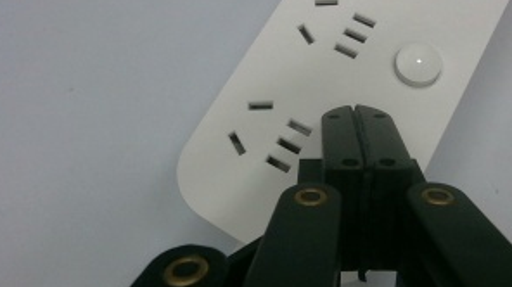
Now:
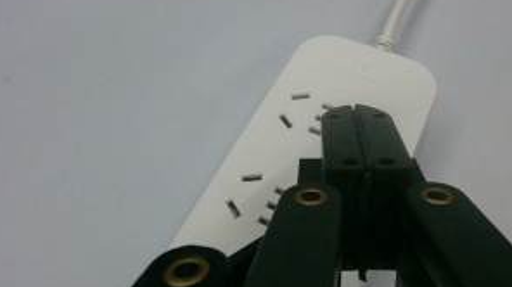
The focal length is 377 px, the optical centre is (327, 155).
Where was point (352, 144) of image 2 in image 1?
on the gripper
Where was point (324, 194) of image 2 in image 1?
on the gripper
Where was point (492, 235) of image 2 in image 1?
on the gripper
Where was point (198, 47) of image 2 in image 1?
out of view
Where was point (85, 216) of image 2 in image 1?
out of view
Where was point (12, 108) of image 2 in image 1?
out of view
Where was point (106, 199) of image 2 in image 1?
out of view
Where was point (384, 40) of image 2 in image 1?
out of view
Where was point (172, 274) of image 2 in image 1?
on the gripper
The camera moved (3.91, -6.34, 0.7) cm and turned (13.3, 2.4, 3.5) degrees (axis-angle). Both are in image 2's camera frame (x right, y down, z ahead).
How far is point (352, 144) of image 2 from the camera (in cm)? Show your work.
Match in image 1: it moves with the camera, so can't triangulate
Depth by eye ≈ 9.4 cm
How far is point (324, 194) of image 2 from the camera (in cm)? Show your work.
Match in image 1: it moves with the camera, so can't triangulate
Depth by eye ≈ 7.8 cm
